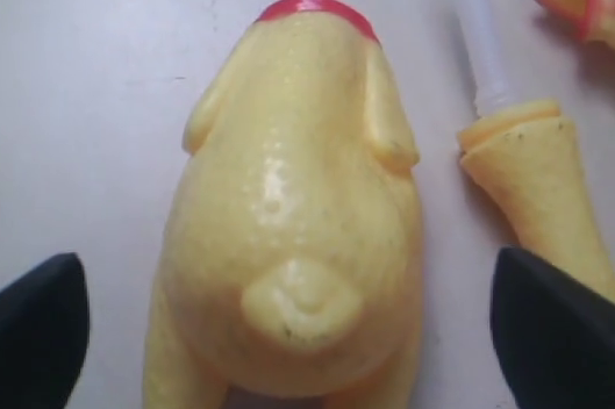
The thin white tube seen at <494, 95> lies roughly 0.132 m from the fingertips.
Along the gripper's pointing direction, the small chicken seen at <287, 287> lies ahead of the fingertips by 0.008 m.
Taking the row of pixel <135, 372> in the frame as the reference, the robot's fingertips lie above it.
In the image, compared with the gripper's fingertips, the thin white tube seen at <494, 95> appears higher.
